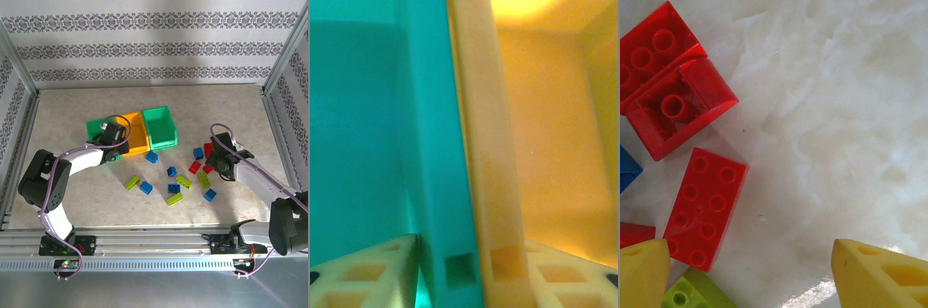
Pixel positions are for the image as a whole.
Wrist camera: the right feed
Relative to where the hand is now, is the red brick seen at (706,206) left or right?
Left, that's it.
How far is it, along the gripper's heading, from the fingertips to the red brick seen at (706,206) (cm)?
Still 4.4 centimetres.
